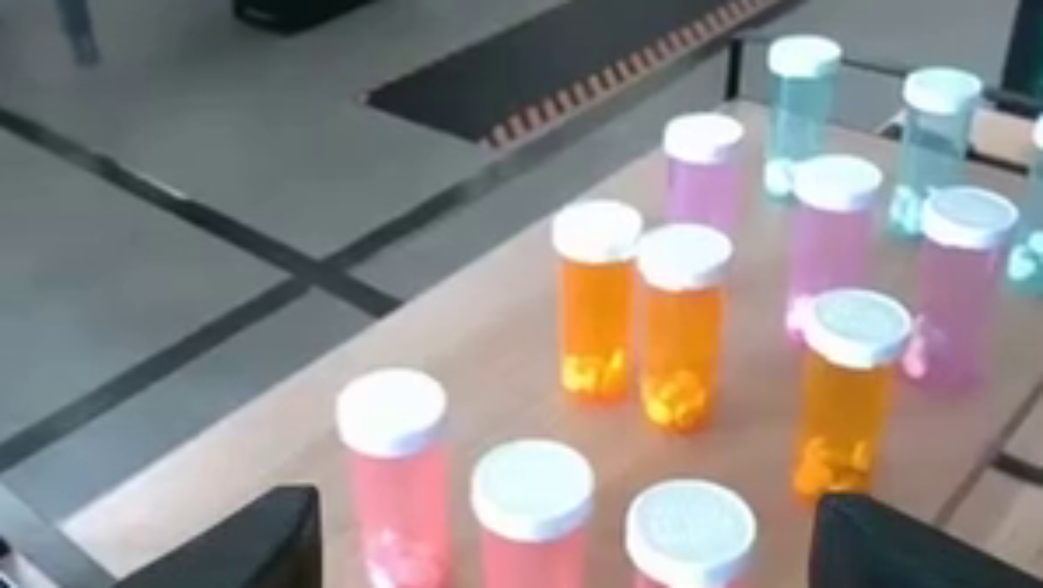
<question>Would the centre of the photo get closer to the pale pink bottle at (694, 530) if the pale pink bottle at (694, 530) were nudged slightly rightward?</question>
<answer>No.</answer>
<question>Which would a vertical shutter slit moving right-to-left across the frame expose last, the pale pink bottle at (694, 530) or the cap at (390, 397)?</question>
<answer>The cap.</answer>
